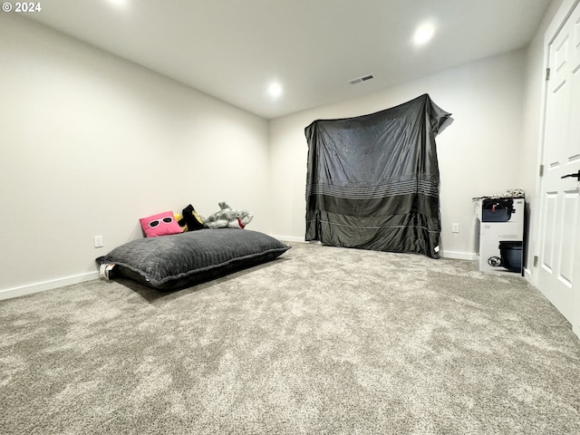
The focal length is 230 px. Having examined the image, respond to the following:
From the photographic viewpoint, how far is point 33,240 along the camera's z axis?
6.57 ft

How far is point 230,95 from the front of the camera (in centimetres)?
347

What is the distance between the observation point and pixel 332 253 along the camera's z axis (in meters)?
3.29

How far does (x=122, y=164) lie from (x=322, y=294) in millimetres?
2529

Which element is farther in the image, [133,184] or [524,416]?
[133,184]

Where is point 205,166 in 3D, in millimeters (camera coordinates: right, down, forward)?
(-1260, -761, 3416)

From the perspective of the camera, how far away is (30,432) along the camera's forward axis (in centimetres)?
74

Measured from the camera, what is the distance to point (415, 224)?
3100 mm

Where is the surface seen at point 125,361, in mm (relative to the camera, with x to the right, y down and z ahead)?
(-774, 676, 1081)

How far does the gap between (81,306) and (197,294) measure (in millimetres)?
803

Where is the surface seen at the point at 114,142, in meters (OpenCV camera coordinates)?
(-1.89, -0.81, 2.48)

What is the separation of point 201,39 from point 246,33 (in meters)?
0.46

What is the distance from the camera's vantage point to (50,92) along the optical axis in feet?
6.81

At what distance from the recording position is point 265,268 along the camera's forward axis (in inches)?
101

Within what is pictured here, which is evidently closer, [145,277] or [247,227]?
[145,277]

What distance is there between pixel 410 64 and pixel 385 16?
0.95 meters

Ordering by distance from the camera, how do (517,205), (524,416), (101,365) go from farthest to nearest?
(517,205) > (101,365) > (524,416)

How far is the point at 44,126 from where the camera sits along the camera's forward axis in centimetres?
205

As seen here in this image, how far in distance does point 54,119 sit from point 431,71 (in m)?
4.14

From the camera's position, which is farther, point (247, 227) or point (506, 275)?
point (247, 227)

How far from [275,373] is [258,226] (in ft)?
11.3

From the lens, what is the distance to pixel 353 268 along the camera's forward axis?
252cm

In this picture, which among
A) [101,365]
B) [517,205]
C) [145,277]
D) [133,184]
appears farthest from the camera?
[133,184]
